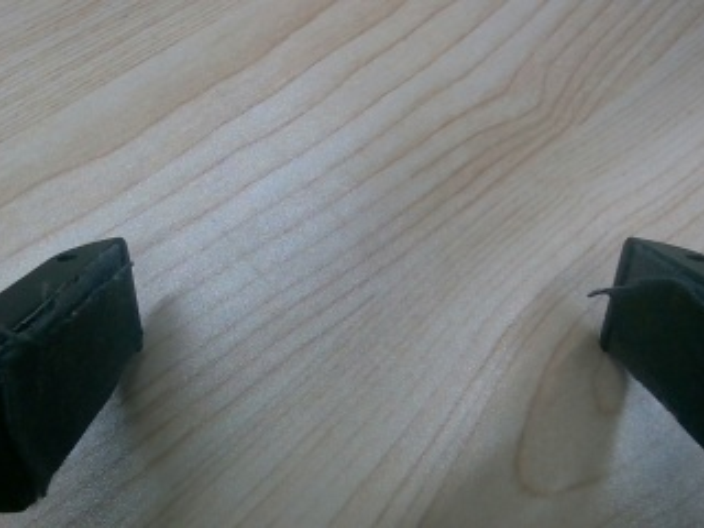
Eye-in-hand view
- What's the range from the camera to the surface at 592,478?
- It's roughly 87 millimeters from the lens.
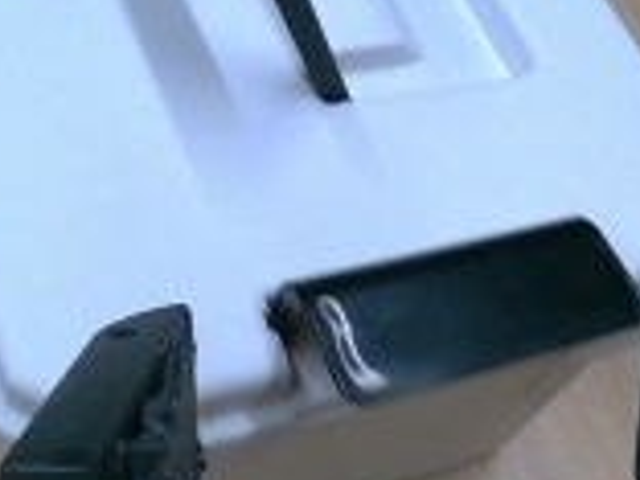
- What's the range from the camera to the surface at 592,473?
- It's roughly 331 millimeters from the lens.
